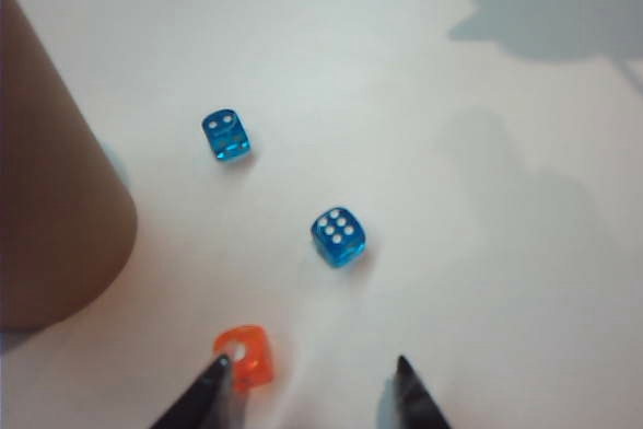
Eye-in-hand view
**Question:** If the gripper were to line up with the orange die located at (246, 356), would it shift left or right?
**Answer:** Left.

